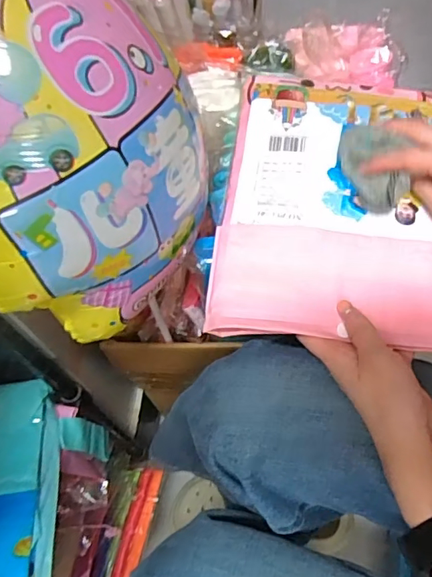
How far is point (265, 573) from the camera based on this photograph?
34.0 cm

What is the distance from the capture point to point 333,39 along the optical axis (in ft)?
1.819

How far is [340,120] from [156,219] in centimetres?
21.8

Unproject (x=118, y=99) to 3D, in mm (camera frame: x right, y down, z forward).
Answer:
(-56, -111, 303)

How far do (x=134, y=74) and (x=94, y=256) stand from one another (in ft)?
0.378

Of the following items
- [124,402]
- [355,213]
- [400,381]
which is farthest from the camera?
[124,402]

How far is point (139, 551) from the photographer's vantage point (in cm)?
64.2

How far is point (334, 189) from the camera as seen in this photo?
1.368 ft

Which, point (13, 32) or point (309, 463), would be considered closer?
point (13, 32)

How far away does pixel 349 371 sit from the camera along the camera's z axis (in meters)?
0.336

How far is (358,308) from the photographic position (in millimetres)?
372

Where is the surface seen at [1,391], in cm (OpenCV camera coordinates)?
(-19.5, 9.6, 48.2)

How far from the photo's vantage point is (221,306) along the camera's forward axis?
0.374 metres

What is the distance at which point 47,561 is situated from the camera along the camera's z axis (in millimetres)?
392

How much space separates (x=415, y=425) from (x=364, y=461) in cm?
5.7

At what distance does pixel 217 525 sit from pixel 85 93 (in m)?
0.314

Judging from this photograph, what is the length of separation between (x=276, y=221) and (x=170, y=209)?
3.79 inches

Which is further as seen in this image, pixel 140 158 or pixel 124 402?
pixel 124 402

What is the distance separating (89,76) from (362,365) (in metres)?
0.246

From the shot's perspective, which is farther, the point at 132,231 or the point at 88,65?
the point at 132,231

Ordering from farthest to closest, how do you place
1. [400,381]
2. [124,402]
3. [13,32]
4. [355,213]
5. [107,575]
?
[124,402], [107,575], [355,213], [400,381], [13,32]

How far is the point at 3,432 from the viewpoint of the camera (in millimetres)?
456

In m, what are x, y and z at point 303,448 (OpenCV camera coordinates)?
(0.064, 0.114, 0.344)
